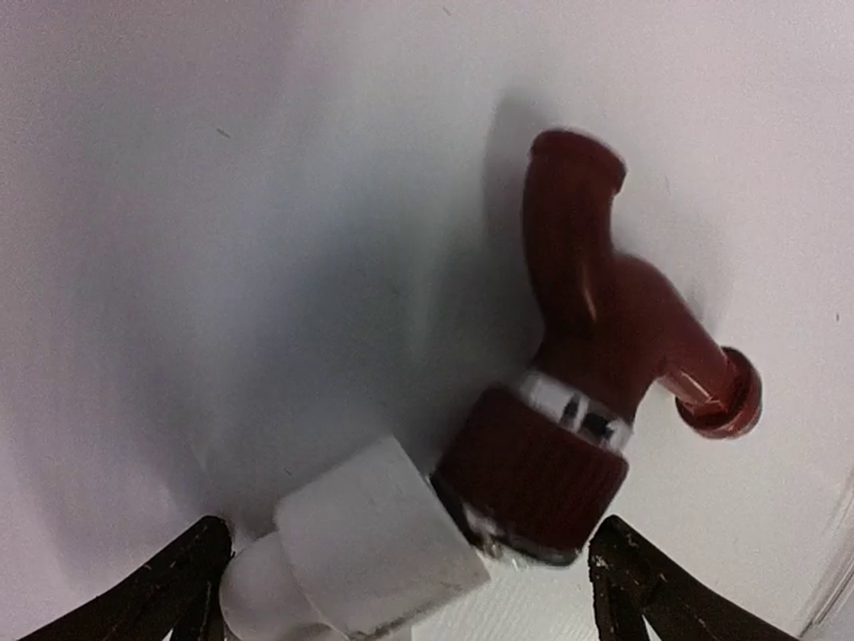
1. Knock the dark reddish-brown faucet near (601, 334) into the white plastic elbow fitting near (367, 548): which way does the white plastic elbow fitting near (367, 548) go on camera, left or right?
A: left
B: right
A
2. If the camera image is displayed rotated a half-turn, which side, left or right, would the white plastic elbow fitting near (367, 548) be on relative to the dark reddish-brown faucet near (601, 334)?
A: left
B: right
B
